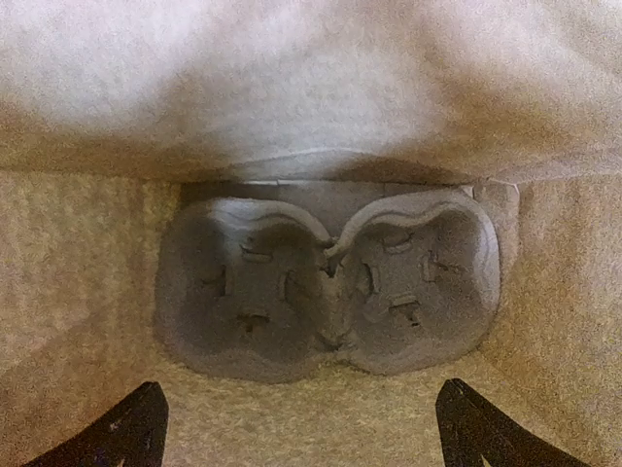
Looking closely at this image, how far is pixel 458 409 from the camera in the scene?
8.0cm

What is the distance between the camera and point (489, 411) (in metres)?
0.07

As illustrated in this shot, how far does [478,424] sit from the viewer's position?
0.222 feet

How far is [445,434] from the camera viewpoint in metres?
0.09

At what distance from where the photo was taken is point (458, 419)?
79 millimetres

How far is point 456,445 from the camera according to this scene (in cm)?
7.8

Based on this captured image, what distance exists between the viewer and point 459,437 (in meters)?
0.08

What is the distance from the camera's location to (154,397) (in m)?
0.09

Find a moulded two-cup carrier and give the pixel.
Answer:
(330, 292)

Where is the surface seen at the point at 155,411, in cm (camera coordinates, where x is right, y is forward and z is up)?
(-4.6, 8.6, -5.4)
